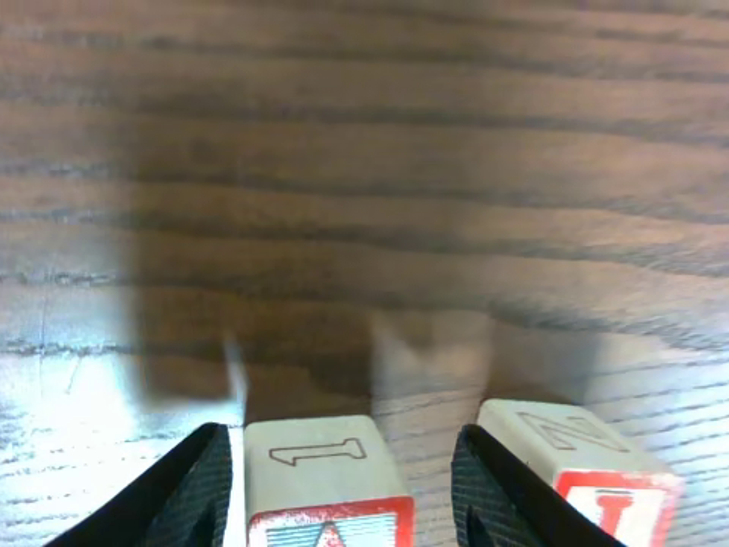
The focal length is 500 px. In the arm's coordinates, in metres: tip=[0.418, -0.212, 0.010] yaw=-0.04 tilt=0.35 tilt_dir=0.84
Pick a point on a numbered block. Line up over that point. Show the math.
Numbered block: at (328, 499)
Going straight down, the gripper lands at: (333, 448)
Gap right in the image ≈ -0.004 m
Gap up in the image ≈ -0.002 m
Image right, in the arm's axes = (cos(yaw), sin(yaw)) = (cos(-0.04), sin(-0.04)) = (0.999, -0.040)
Image up, in the arm's axes = (-sin(yaw), cos(yaw)) = (0.040, 0.999)
Move = gap right × image right + gap up × image up = -0.004 × (0.999, -0.040) + (-0.002) × (0.040, 0.999) = (-0.004, -0.002) m
Target = tip + move = (0.418, -0.212) + (-0.004, -0.002) = (0.414, -0.214) m
Distance to move = √((-0.004)² + (-0.002)²) = 0.004 m
Lined up to begin with (within 0.02 m)? 0.004 < 0.02, so yes
